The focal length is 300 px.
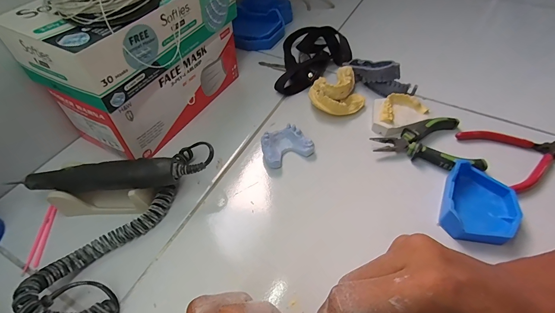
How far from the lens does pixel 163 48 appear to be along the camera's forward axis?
0.950ft

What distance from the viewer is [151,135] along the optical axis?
33.0 cm

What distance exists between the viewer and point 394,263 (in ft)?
0.60

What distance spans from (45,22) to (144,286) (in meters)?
0.24

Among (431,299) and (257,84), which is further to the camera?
(257,84)

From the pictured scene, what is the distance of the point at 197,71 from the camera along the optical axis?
1.159ft

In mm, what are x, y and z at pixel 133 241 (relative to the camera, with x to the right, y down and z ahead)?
(-137, 80, 282)

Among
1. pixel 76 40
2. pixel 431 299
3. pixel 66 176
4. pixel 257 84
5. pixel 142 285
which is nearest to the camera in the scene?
pixel 431 299

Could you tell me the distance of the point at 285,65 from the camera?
0.45 meters

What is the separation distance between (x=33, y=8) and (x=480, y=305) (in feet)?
1.32

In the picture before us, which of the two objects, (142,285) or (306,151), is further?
(306,151)

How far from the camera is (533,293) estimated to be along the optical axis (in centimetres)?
18.2

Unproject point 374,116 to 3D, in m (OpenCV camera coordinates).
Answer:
(0.122, -0.050, 0.372)

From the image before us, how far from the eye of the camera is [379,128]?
35.9 centimetres

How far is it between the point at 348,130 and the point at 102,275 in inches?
11.61

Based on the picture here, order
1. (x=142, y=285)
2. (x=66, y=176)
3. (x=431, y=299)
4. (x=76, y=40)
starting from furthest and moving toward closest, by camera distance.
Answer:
(x=66, y=176), (x=142, y=285), (x=76, y=40), (x=431, y=299)

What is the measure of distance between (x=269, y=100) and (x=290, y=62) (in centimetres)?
7.0

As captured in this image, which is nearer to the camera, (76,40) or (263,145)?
(76,40)

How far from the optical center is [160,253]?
27.5 centimetres

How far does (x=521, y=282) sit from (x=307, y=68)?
1.081ft

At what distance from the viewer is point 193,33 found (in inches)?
12.68

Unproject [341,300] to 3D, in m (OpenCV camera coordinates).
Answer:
(0.036, 0.082, 0.169)

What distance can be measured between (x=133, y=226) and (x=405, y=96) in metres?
0.34
